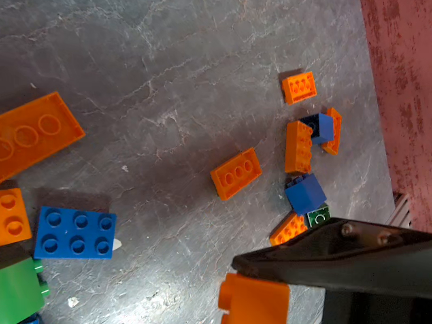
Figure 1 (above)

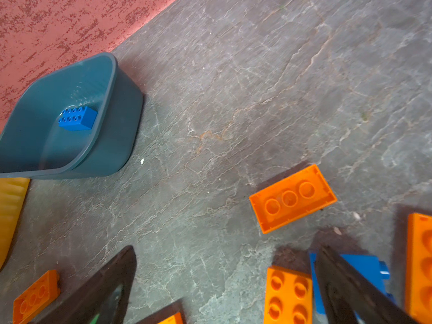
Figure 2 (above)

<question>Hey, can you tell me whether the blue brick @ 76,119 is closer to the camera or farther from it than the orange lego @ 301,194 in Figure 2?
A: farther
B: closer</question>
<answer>A</answer>
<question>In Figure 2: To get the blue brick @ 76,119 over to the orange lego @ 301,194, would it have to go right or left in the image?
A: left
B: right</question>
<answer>B</answer>
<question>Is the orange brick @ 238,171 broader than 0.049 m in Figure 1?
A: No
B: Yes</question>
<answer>A</answer>
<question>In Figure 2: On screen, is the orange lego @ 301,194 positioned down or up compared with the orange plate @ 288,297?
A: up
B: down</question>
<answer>A</answer>
